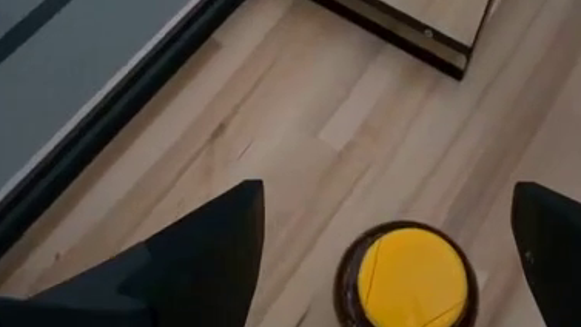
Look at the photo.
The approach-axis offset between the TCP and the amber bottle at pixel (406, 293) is 3 in.
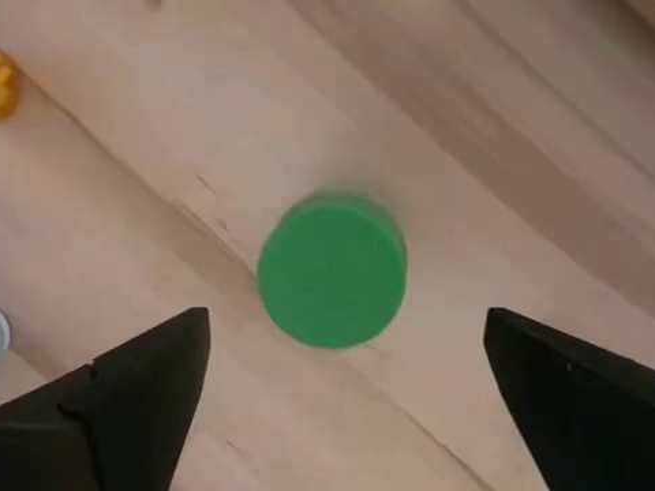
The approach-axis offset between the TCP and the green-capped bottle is 1 in.
